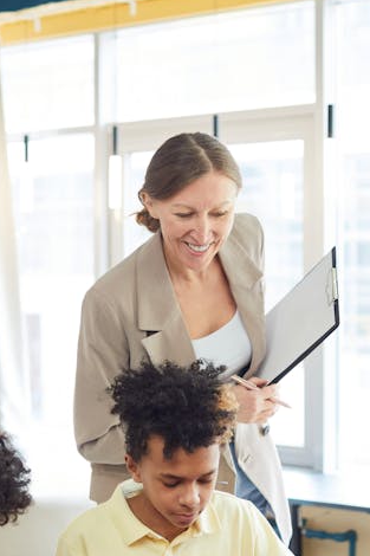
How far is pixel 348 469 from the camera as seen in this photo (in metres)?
4.42

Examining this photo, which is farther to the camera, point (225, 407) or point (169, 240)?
point (169, 240)

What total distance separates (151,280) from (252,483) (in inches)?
19.3

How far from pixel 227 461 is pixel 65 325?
292cm

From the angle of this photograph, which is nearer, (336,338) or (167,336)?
(167,336)

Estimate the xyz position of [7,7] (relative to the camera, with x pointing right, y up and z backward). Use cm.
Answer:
(-81, 124, -534)

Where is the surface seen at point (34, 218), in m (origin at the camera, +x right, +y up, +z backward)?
(-0.69, 0.28, -5.36)

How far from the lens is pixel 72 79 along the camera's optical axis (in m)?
5.18

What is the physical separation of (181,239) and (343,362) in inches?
86.2

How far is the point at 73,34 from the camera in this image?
516 centimetres

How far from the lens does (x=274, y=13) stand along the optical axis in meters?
4.54

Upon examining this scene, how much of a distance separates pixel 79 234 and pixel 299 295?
2.94 metres

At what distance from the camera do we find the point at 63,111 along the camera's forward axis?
522cm

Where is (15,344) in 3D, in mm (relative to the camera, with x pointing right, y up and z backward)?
(-768, -304, -5260)

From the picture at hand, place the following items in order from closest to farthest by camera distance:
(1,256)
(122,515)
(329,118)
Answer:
1. (122,515)
2. (329,118)
3. (1,256)

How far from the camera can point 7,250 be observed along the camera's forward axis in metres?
5.28

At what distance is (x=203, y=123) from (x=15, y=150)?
1.10m

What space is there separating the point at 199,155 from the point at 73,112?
2949 mm

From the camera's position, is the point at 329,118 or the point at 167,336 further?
the point at 329,118

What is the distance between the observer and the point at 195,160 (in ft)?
7.58

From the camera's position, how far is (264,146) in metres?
4.57

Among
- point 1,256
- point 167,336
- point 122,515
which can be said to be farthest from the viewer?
point 1,256

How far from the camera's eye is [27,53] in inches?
212
